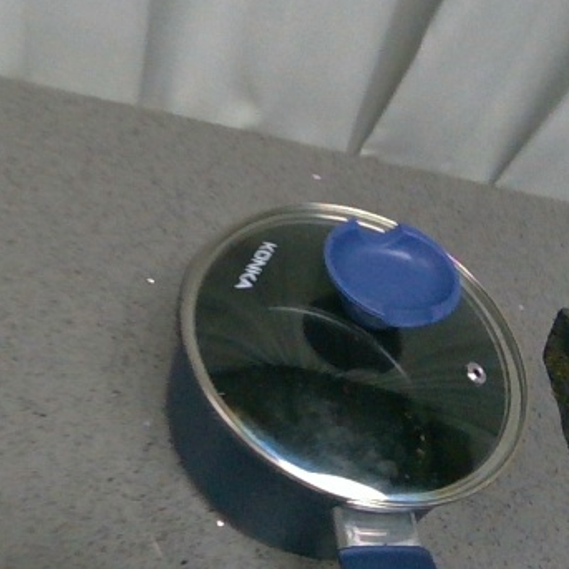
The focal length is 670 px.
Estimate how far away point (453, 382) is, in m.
0.307
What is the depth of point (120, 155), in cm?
52.5
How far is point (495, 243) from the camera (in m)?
0.533
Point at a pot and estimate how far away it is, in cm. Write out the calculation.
Position in the image: (325, 423)
Endpoints: (179, 317), (502, 467)
Size in the image = sqrt((502 - 179)^2 + (467 - 317)^2) = 356 px
Actual size ≈ 15.3 cm
Depth = focal length * actual size / size in the image = 670 * 15.3 / 356 = 28.8 cm
